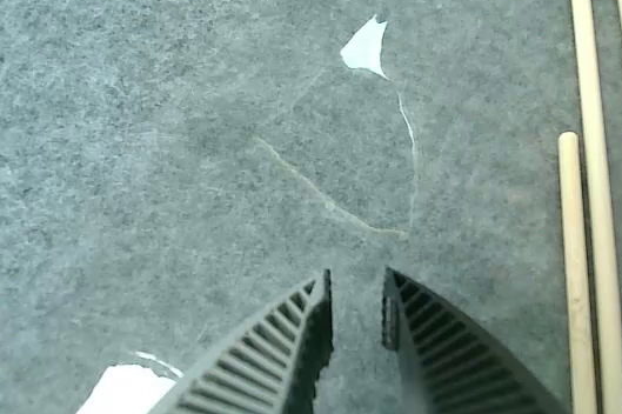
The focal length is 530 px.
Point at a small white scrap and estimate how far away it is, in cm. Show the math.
Position in the image: (361, 52)
Endpoints: (343, 47), (381, 47)
Size in the image = 381 - 343 = 38 px
Actual size ≈ 1.3 cm
Distance from the camera = focal length · actual size / size in the image = 530 · 1.3 / 38 = 18.1 cm
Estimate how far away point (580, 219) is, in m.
0.155
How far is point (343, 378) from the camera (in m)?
0.149
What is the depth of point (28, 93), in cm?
17.8
